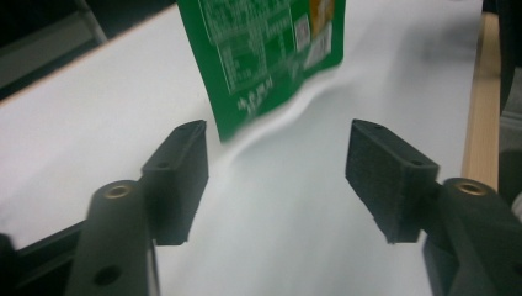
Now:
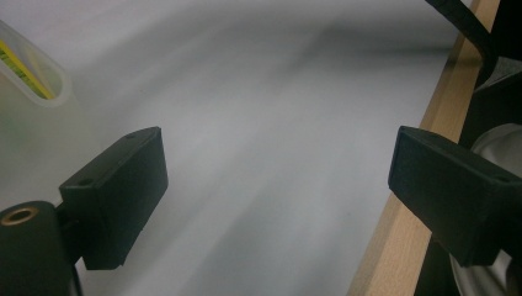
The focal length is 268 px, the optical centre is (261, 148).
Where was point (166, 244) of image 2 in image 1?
out of view
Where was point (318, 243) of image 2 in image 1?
out of view
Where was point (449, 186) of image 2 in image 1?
on the gripper
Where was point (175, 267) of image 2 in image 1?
out of view
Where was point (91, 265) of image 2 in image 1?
on the gripper
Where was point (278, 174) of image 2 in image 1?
out of view
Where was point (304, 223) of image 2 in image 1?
out of view
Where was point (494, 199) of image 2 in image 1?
on the gripper
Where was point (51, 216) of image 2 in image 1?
on the gripper
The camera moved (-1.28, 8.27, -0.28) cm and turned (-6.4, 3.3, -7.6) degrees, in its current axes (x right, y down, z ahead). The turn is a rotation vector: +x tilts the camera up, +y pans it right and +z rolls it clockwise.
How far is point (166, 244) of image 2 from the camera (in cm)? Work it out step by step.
Same point in image 1: out of view, so can't triangulate
Depth ≈ 12.2 cm
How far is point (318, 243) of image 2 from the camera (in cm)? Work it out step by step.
Same point in image 1: out of view, so can't triangulate
Depth ≈ 12.4 cm
